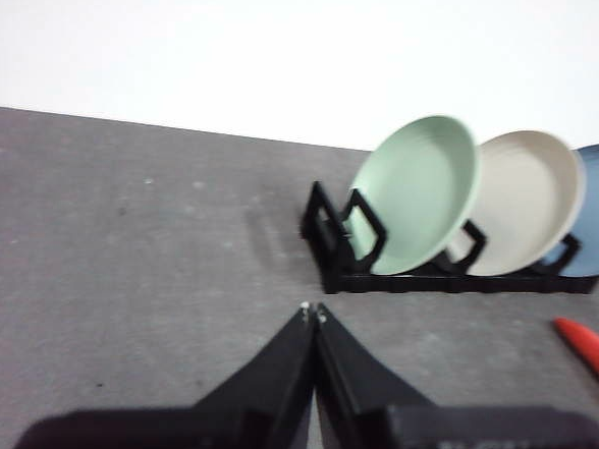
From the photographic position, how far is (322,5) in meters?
0.727

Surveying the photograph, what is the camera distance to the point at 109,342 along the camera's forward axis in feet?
1.257

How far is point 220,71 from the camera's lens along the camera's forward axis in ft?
2.452

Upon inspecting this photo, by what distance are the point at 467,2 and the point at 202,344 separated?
710mm

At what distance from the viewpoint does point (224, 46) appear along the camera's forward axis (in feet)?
2.381

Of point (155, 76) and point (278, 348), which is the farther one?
point (155, 76)

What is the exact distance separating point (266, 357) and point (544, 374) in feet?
1.552

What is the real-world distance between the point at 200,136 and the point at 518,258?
512 mm

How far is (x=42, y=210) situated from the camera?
1.674 feet

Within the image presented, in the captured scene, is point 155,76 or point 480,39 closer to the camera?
point 155,76

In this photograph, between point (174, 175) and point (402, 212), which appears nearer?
point (402, 212)

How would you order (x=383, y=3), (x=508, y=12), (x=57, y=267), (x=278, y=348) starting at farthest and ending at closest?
(x=508, y=12)
(x=383, y=3)
(x=57, y=267)
(x=278, y=348)

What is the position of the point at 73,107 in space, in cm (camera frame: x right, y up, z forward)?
(-34.4, 17.9, 72.2)

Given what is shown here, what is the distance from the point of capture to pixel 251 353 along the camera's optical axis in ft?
1.333

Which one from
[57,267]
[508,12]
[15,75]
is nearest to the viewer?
[57,267]

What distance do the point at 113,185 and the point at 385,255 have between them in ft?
1.131

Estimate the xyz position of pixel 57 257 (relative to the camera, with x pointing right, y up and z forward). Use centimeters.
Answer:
(-23.2, -3.1, 45.3)

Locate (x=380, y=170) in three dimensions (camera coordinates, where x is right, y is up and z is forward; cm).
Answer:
(10.4, 7.0, 59.2)

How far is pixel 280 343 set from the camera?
0.104 metres

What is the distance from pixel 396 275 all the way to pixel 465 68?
0.517m

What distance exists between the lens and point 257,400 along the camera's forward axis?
0.081 metres

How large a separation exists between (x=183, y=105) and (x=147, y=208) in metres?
0.269

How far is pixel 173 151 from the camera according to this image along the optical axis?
2.302 feet
